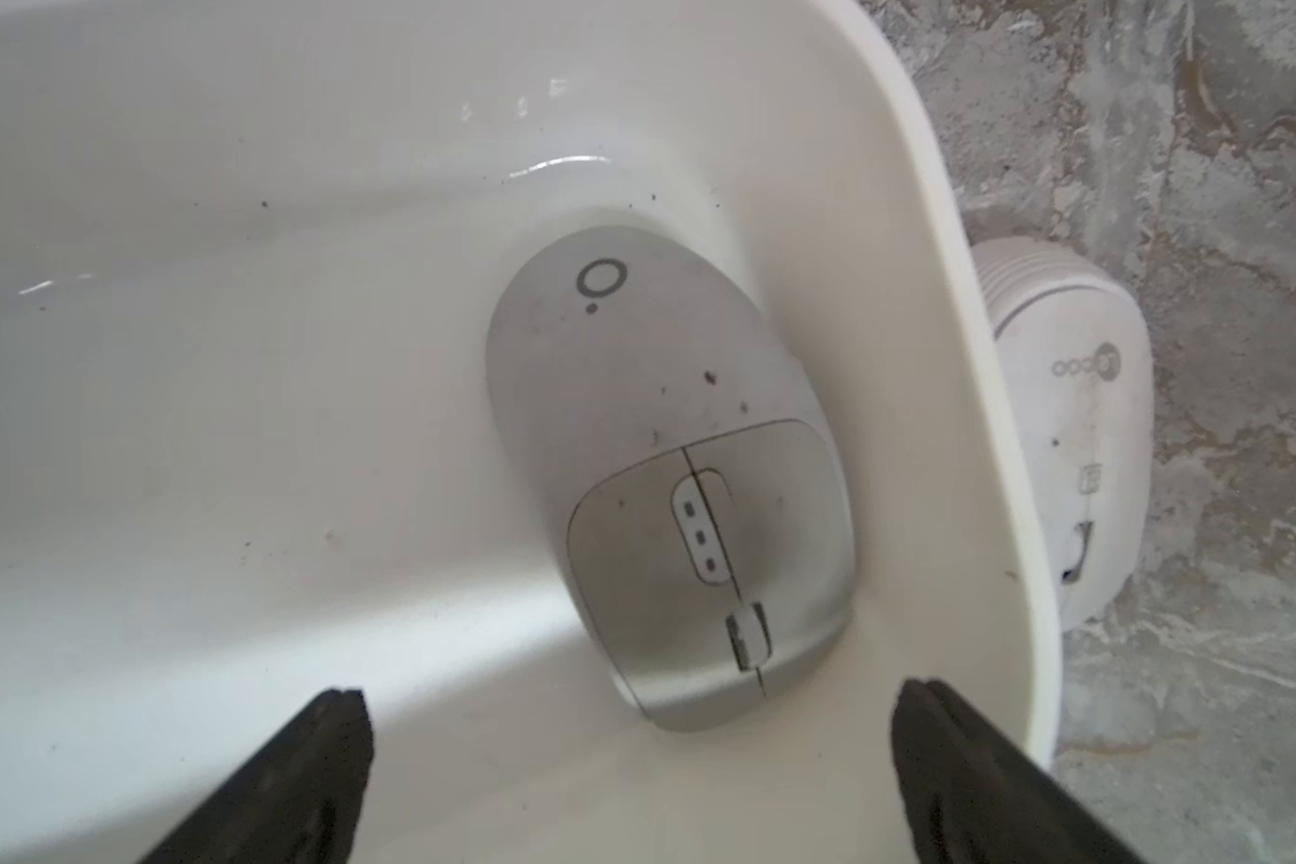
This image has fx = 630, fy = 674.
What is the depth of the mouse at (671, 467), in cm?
12.5
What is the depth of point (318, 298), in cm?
13.9
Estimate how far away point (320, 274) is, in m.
0.140
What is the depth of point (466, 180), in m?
0.147
